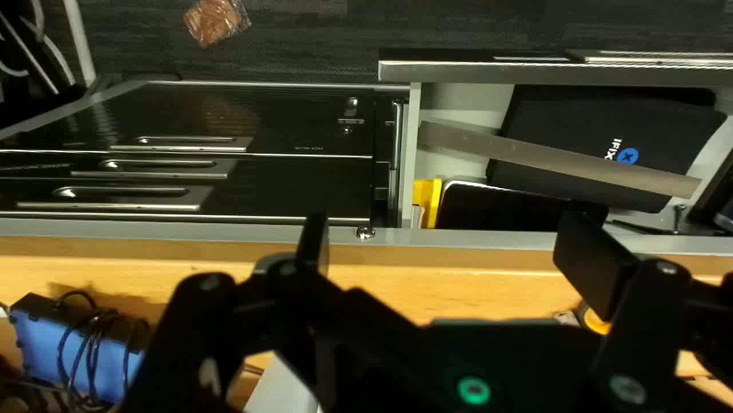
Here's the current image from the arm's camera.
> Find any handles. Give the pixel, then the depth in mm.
(157, 164), 564 millimetres
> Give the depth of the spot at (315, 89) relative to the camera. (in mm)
1055 millimetres.
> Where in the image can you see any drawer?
(550, 73)
